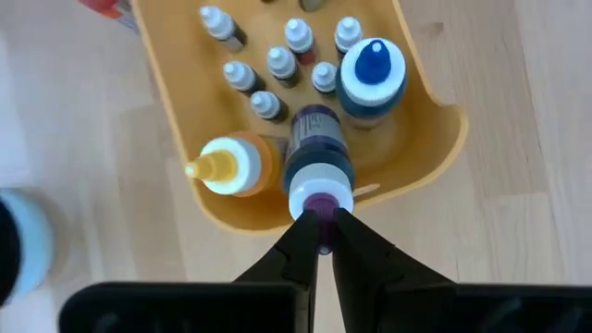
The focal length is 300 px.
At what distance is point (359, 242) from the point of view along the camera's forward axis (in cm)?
7.6

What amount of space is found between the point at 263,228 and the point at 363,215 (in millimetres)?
93

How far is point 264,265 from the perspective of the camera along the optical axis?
6.4cm

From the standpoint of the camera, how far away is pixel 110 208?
0.26m

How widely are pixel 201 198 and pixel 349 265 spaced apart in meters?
0.11

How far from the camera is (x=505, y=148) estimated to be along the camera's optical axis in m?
0.21

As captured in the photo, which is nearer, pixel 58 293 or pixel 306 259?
pixel 306 259

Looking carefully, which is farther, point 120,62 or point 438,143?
point 120,62

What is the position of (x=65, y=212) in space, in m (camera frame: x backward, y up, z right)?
(-0.272, -0.039, -0.215)

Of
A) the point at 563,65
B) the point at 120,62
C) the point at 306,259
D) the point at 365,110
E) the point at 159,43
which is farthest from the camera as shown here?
the point at 120,62

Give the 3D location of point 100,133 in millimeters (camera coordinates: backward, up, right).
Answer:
(-264, 32, -176)

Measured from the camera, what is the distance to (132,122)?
0.847 ft

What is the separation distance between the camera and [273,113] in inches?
8.04

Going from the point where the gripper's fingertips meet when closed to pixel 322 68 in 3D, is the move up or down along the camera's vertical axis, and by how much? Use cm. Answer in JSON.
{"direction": "up", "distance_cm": 8.2}

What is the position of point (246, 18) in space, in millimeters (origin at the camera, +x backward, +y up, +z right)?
(-235, 119, -41)

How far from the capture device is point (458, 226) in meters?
0.21

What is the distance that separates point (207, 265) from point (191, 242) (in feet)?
0.08

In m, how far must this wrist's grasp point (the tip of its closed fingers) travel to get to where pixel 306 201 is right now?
0.01

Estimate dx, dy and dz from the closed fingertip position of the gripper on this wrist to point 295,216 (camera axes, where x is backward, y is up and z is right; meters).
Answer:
(-0.005, 0.001, -0.011)

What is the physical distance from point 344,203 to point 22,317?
350 millimetres

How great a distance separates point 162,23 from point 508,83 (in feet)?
0.76

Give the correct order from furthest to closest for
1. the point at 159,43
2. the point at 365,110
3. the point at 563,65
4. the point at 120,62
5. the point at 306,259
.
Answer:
the point at 120,62, the point at 563,65, the point at 159,43, the point at 365,110, the point at 306,259

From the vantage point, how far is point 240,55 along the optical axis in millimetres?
236

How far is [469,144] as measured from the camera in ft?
0.69

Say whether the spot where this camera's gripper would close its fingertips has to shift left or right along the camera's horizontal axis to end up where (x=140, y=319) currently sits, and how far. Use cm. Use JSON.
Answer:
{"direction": "left", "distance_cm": 2.9}

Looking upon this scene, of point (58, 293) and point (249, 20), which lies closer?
point (249, 20)

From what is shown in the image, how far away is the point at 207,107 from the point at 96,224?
16.6 cm
